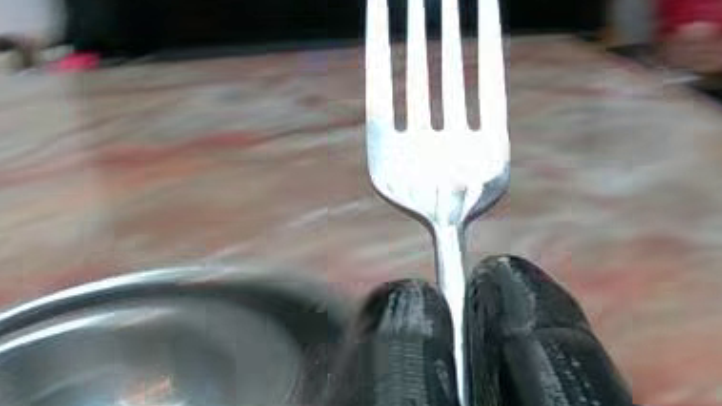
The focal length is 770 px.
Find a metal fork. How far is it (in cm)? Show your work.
Position in the image: (441, 174)
Edge pixels: (376, 188), (506, 181)
Apparent span = √((506 - 376)² + (188 - 181)²) = 130 px
Physical span ≈ 2.1 cm
Distance from the camera = focal length · physical span / apparent span = 770 · 2.1 / 130 = 12.4 cm
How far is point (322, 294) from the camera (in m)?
0.30
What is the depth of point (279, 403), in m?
0.24
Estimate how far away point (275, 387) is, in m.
0.25
